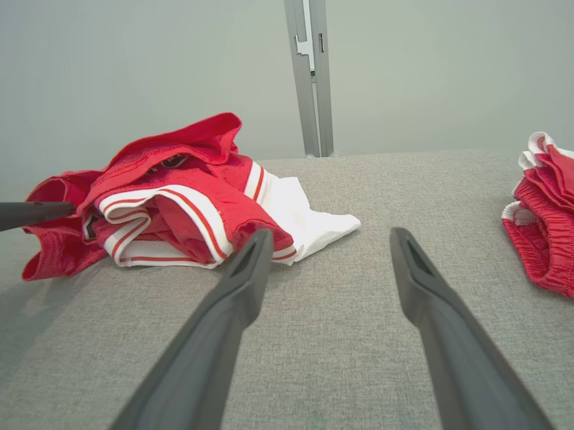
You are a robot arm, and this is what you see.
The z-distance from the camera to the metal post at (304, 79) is 65.1 cm.
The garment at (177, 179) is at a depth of 24.8 cm.
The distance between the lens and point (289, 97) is 67.9 cm.
